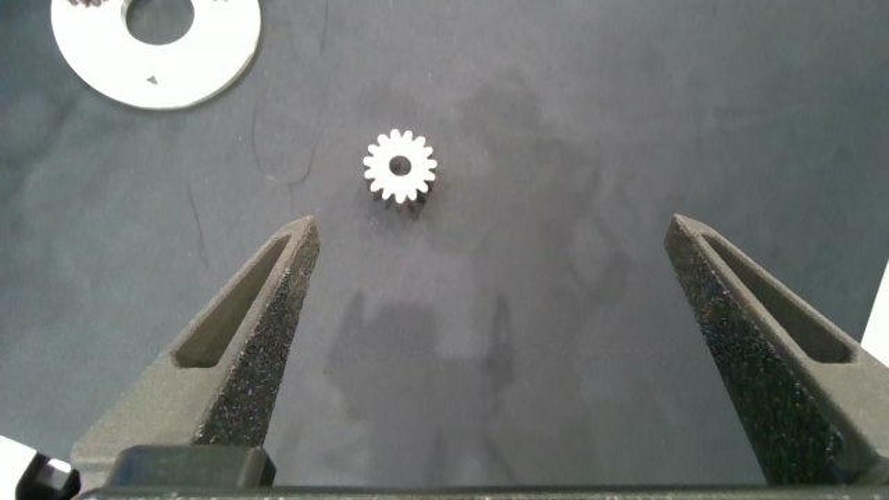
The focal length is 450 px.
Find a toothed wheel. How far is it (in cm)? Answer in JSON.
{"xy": [399, 174], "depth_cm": 32.2}
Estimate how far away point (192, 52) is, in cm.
31.9
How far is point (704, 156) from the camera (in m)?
0.362
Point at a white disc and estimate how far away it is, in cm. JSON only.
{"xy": [156, 77], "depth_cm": 31.5}
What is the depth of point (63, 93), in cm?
31.6
